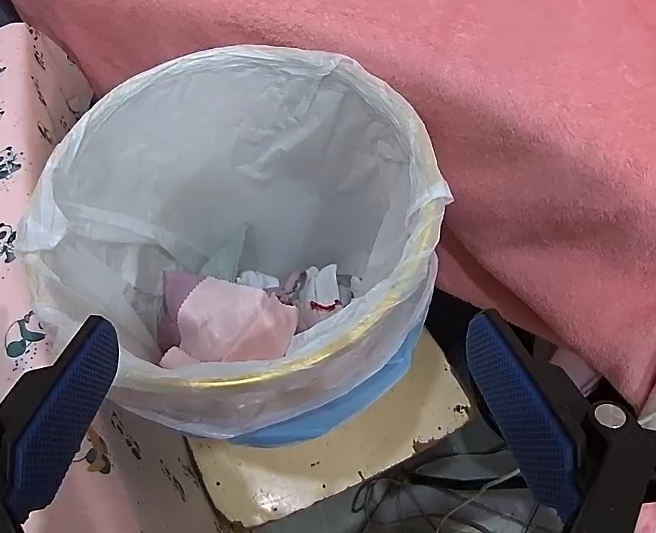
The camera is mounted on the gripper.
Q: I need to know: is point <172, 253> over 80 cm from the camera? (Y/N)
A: N
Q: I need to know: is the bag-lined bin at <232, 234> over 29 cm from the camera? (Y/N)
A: Y
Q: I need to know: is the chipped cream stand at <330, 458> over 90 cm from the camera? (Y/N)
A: N
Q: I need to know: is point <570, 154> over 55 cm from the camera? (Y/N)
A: N
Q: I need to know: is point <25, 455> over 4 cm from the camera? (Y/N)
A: Y
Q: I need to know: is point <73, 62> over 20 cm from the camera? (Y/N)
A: Y
